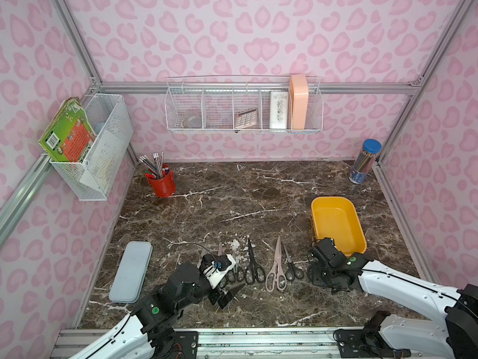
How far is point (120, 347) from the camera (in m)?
0.52
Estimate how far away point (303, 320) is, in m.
0.80
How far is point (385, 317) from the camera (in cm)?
65.9
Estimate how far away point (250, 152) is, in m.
1.24
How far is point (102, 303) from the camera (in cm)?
83.6
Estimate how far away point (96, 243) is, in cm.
98.5
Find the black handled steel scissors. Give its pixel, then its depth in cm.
(220, 256), 77.5 cm
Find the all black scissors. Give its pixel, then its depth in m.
(254, 272), 0.892 m
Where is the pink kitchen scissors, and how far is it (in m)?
(276, 276), 0.874 m
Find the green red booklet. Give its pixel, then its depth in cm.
(69, 136), 73.5 cm
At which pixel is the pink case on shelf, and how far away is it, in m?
(299, 84), 0.835 m
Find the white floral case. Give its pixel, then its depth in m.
(279, 99), 0.939 m
